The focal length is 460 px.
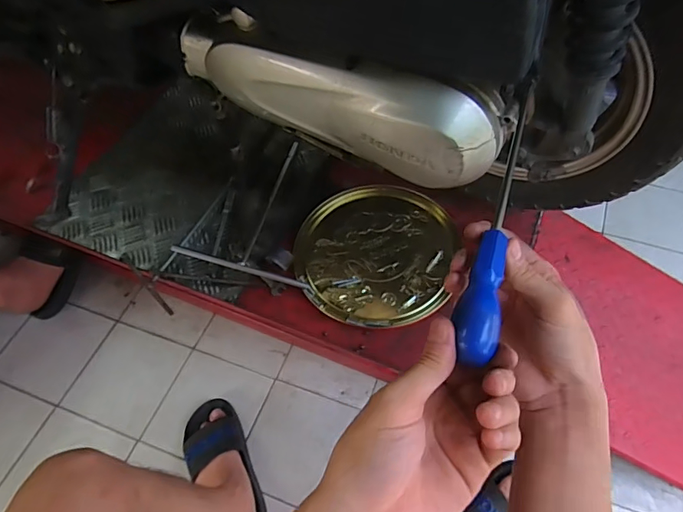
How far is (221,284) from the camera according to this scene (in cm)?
73.1

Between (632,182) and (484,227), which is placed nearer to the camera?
(484,227)

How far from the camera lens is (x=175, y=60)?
0.566 meters

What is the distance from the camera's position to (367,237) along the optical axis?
75.1 cm

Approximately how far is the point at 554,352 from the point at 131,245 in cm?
68.7

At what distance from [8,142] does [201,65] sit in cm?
58.1

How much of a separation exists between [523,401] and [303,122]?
38.5 centimetres

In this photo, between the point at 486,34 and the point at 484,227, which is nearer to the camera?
the point at 484,227

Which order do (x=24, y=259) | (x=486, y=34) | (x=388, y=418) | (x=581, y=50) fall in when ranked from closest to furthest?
(x=388, y=418) < (x=486, y=34) < (x=581, y=50) < (x=24, y=259)

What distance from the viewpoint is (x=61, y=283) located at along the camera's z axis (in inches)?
43.18

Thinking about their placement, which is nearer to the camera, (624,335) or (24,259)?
(624,335)

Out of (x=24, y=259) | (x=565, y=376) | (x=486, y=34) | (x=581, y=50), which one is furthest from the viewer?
(x=24, y=259)

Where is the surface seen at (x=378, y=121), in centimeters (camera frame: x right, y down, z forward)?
(4.0, -14.2, 48.6)

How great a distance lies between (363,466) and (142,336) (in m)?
0.947

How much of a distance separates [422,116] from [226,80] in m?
0.240

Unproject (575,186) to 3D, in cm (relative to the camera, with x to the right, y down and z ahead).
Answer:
(32.1, -9.5, 60.9)

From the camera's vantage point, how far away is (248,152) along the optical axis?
836 millimetres

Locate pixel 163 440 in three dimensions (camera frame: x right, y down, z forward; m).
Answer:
(-0.341, 0.356, 0.926)

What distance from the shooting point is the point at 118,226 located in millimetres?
820

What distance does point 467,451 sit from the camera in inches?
10.16

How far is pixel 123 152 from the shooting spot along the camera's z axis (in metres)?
0.926

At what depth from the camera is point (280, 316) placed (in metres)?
0.704

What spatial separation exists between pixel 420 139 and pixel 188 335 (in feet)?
2.524
